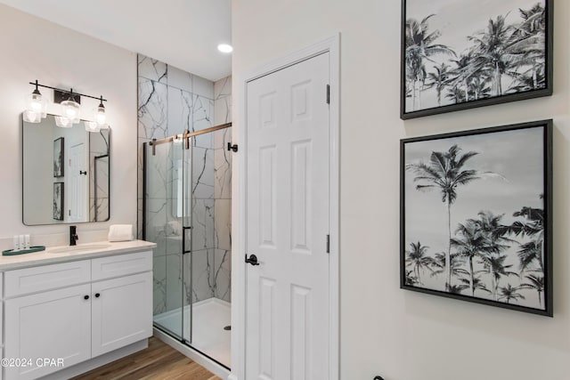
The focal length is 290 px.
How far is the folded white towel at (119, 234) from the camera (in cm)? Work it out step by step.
Edge pixels: (108, 233), (133, 233)
Physical size ≈ 24.0 cm
Size in pixels = 133 - 108 = 25 px
Distance = focal length * physical size / size in pixels = 290 * 24.0 / 25 = 278.4 cm
